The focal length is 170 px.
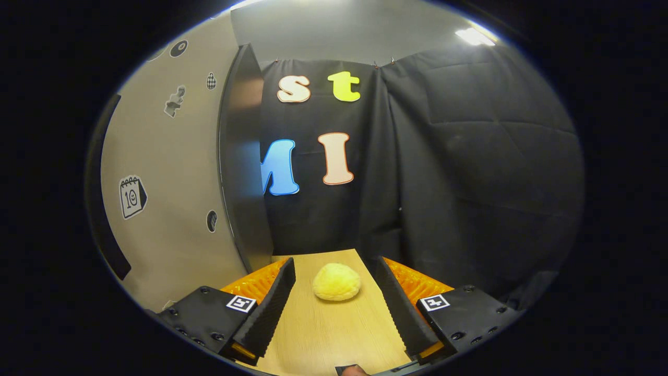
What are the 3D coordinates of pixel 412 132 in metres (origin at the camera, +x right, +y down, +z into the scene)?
(0.387, -0.335, 0.726)

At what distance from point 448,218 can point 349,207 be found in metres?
0.509

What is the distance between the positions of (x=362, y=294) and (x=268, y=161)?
756 mm

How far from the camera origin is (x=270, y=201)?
0.790 metres

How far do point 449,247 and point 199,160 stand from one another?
0.957m

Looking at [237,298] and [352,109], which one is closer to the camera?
[237,298]

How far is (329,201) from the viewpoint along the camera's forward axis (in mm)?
849

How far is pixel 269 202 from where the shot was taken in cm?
78.9

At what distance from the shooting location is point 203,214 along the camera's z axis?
0.705ft

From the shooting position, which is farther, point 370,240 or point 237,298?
point 370,240

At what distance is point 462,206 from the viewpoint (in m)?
0.587

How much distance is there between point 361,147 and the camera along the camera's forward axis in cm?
84.2

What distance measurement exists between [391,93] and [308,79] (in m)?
0.490

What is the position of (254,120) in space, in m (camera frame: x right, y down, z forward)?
(-0.279, -0.279, 0.483)

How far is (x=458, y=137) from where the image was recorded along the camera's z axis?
54.7 centimetres

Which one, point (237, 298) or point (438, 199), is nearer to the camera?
point (237, 298)

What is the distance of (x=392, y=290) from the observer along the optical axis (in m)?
0.091

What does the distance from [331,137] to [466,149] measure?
651mm

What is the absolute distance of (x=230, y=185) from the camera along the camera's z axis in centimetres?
31.0

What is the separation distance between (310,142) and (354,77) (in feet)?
1.865

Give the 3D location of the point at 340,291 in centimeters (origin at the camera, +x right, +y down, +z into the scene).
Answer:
(1.4, 31.7, 39.5)
